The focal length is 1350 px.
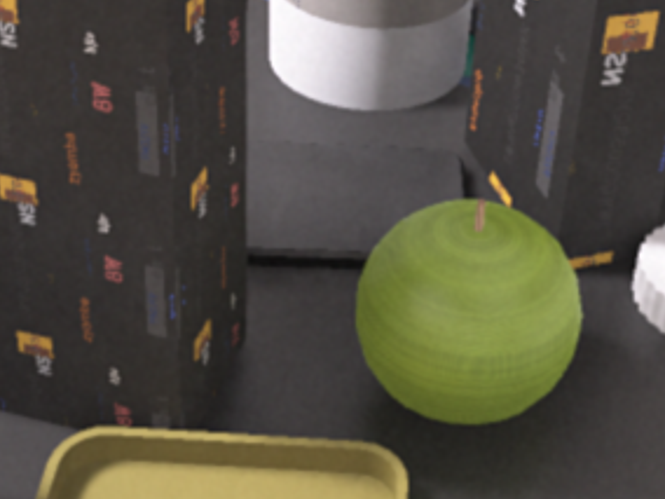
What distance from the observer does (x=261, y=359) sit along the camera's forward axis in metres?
0.456

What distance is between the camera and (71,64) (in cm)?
34.5

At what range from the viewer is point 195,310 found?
402 millimetres

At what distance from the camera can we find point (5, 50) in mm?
349

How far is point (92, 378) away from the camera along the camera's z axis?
1.356 feet

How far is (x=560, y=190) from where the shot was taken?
474mm
